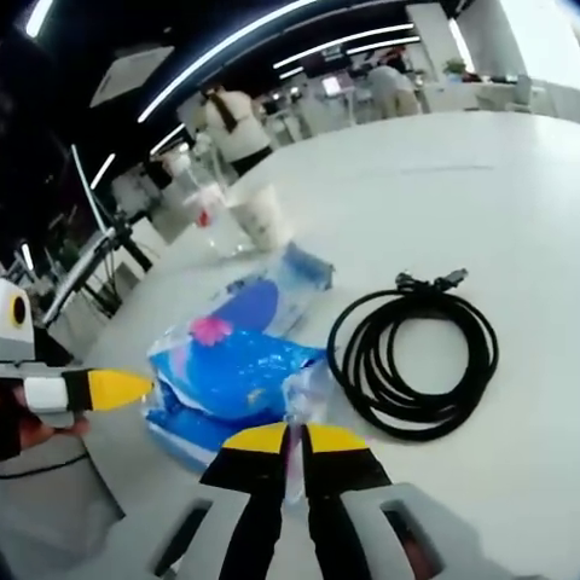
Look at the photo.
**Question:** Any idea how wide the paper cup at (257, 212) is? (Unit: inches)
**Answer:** 2.2 in

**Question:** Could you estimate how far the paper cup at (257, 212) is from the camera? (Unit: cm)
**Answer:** 30.0 cm

